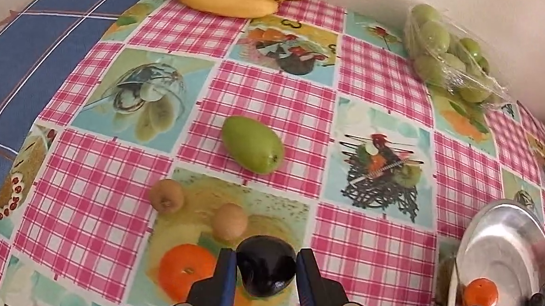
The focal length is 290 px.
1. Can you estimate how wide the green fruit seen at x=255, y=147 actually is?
Approx. 3.5 cm.
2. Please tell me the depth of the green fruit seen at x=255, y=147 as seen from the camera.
Approx. 20.8 cm.
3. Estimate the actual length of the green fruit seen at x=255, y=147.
Approx. 5.4 cm.
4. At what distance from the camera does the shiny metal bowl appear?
Approx. 23.8 cm.
